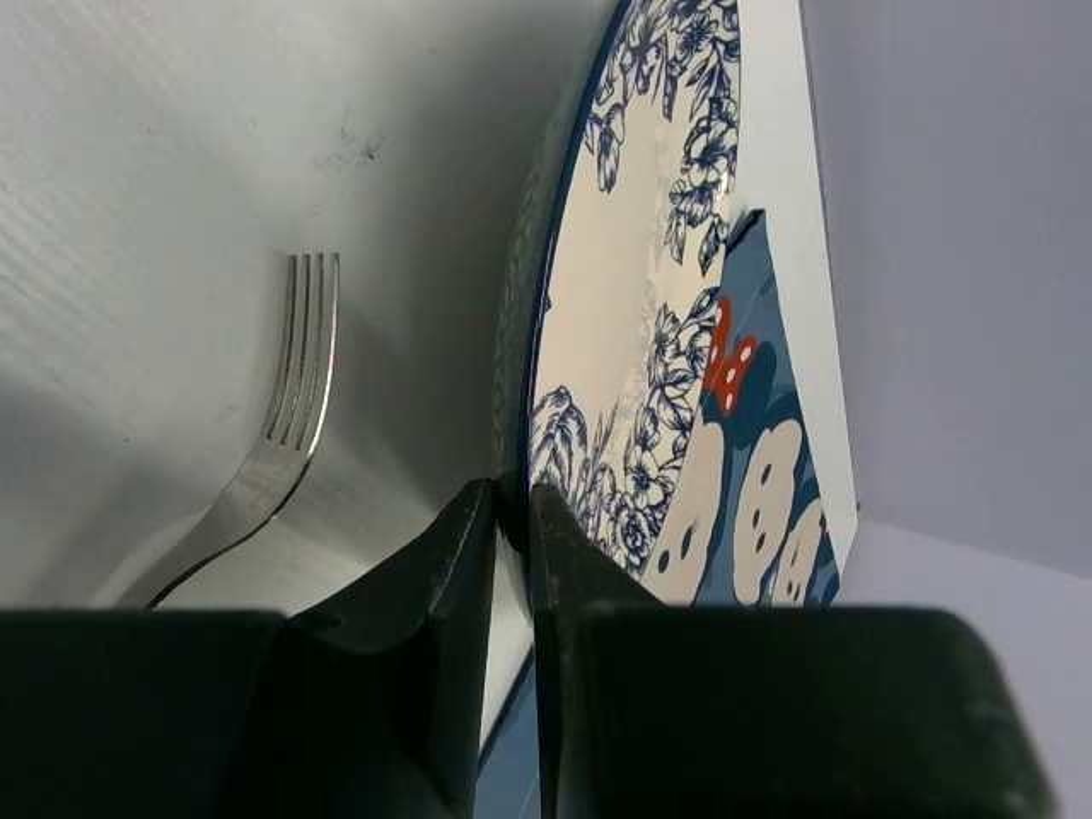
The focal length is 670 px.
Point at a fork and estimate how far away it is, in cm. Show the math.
Pixel: (289, 410)
Endpoints: (197, 572), (339, 277)
Size in the image = √((339 - 197)² + (572 - 277)²) = 327 px
Real size ≈ 7.6 cm
Distance from the camera = focal length · real size / size in the image = 670 · 7.6 / 327 = 15.6 cm
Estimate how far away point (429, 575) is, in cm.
9.1
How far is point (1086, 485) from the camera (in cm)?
63.6
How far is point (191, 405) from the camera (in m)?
0.141
